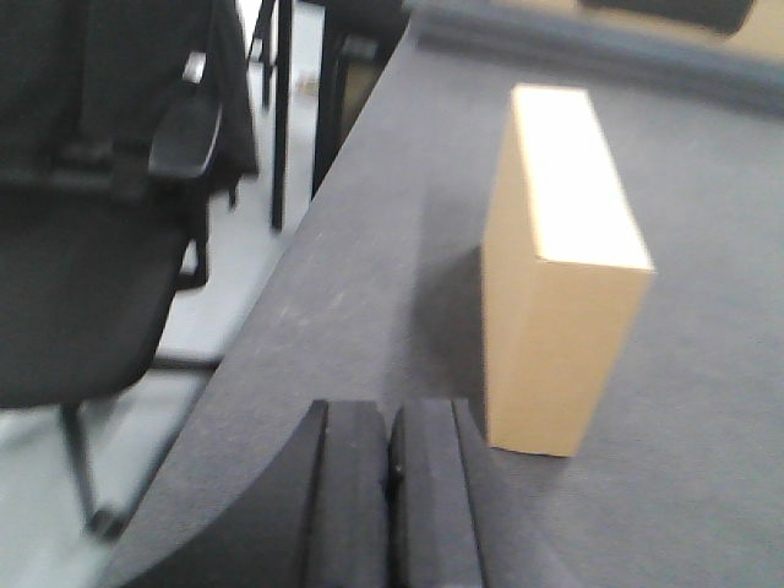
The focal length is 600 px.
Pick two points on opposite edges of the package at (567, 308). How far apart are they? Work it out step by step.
Real size: about 27.8 cm
Opposite edges: (567, 88), (567, 456)
Size in pixels = 456 - 88 = 368 px
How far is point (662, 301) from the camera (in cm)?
53.6
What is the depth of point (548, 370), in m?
0.350
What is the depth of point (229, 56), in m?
1.039
